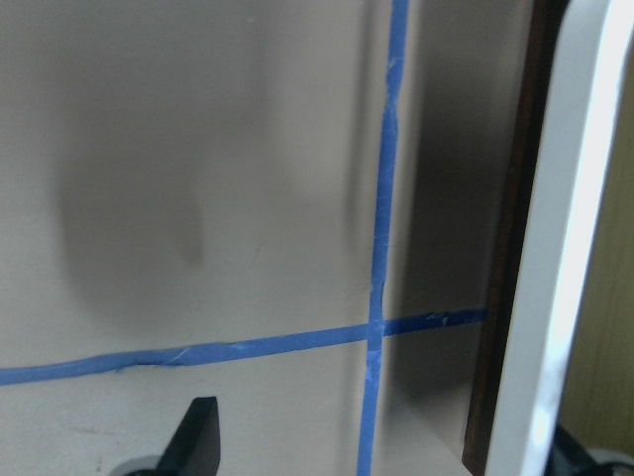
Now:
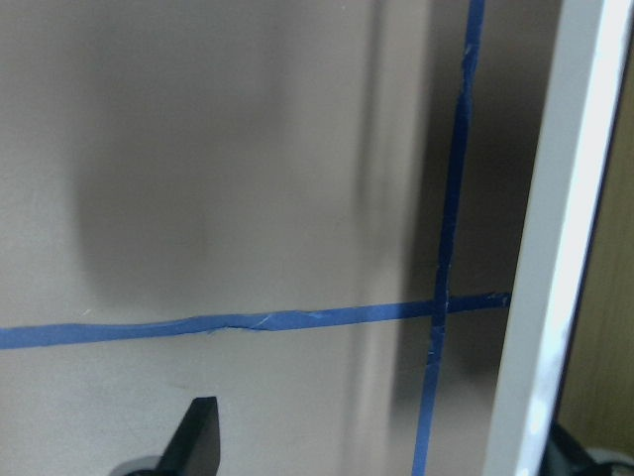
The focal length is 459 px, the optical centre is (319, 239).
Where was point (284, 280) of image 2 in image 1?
[201, 310]
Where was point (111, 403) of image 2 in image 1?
[7, 452]
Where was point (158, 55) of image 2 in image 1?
[41, 73]
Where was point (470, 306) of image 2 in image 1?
[408, 329]
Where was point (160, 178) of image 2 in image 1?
[51, 207]
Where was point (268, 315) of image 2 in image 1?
[185, 349]
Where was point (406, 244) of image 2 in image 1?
[335, 267]
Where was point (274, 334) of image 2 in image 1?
[193, 369]
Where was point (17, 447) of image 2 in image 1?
out of view
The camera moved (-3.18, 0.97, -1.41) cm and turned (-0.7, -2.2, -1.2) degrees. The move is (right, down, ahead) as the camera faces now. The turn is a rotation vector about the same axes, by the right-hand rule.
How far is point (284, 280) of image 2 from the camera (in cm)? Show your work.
Match in image 1: (201, 310)
Lens distortion: small
With the camera's turn undone = (201, 310) rotated by (0.7, 2.2, 1.2) degrees = (218, 301)
Shift in x = 218 - 284 = -66 px
Pixels from centre = 218 - 319 = -101 px
Depth = (focal length * move right - pixels from centre * move ahead) / shift = (459 * (-3.18) - (-101) * (-1.41)) / (-66) = (-1459.62 - 142.41) / (-66) = -1602.03 / (-66) = 24.3 cm
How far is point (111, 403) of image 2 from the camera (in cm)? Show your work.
Match in image 1: (7, 452)
Lens distortion: small
With the camera's turn undone = (7, 452) rotated by (0.7, 2.2, 1.2) degrees = (30, 434)
Shift in x = 30 - 111 = -81 px
Pixels from centre = 30 - 319 = -289 px
Depth = (focal length * move right - pixels from centre * move ahead) / shift = (459 * (-3.18) - (-289) * (-1.41)) / (-81) = (-1459.62 - 407.49) / (-81) = -1867.11 / (-81) = 23.1 cm
